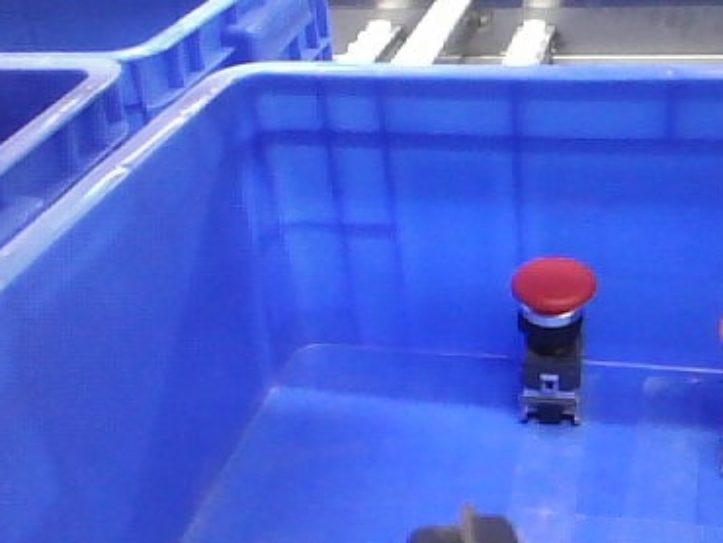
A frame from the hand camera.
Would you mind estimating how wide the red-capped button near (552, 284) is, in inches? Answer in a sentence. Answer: To fit around the red-capped button near (552, 284), the fingers should spread 1.4 in.
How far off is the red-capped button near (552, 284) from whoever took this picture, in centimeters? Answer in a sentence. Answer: The red-capped button near (552, 284) is at a depth of 41.3 cm.
